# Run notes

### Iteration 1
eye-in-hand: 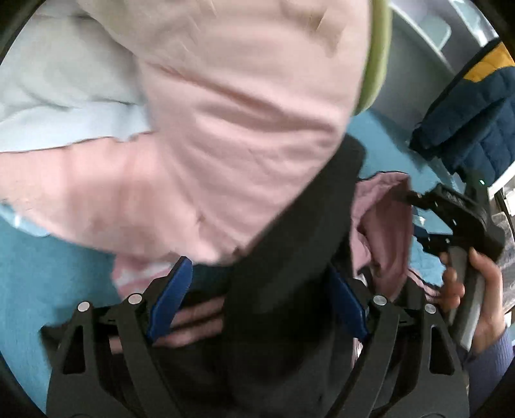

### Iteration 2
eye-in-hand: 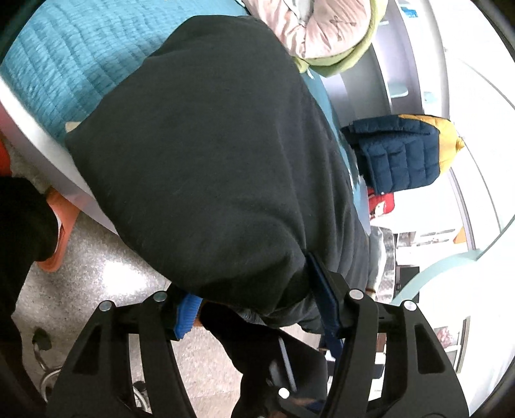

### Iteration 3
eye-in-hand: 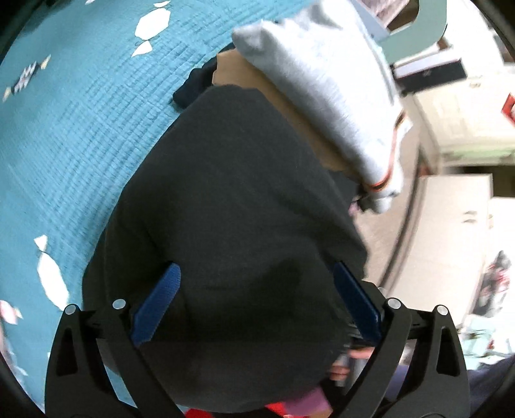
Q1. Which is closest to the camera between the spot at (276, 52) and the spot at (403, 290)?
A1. The closer one is the spot at (276, 52).

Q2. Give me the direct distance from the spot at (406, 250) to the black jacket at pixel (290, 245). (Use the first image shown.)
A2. Straight line: 17.8 cm.

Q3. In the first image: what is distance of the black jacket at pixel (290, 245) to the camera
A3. I'd say 9.9 cm.

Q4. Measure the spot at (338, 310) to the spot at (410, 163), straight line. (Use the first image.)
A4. 61.3 cm or so.

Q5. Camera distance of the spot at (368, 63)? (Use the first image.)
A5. It's 15.5 cm away.

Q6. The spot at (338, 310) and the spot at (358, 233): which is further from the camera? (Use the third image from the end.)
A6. The spot at (358, 233).

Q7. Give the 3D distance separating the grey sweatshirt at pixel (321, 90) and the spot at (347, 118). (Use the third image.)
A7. Looks like 3.2 cm.

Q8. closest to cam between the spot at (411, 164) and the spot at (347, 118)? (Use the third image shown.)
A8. The spot at (347, 118) is nearer the lens.

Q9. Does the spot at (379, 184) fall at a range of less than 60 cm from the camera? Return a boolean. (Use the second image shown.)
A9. False

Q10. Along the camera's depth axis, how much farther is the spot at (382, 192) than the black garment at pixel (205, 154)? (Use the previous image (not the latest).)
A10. Roughly 100.9 cm.

